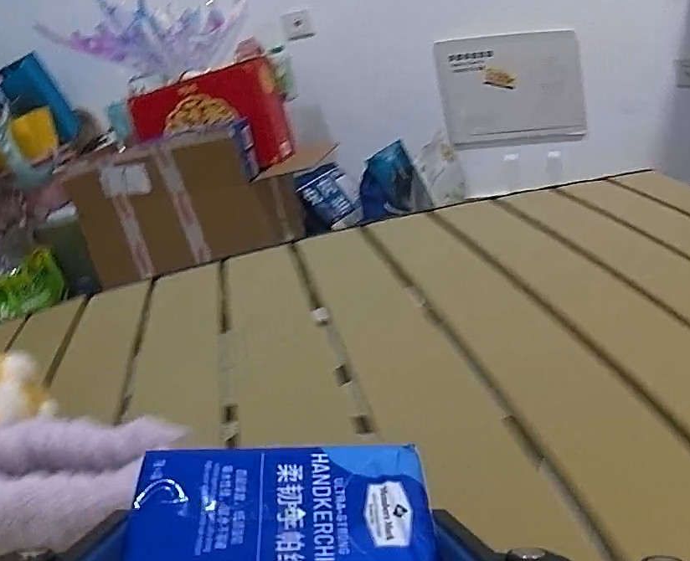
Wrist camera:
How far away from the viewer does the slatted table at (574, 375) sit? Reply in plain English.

26.8 cm, roughly.

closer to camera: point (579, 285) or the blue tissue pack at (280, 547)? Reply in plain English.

That would be the blue tissue pack at (280, 547).

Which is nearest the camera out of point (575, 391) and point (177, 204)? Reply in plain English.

It's point (575, 391).

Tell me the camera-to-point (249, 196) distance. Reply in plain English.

143.4 cm, roughly.

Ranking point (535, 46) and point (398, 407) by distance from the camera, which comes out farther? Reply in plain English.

Looks like point (535, 46).

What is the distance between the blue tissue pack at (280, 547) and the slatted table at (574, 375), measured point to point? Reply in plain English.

It's about 19.2 cm.

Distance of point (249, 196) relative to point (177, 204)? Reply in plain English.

approx 18.3 cm

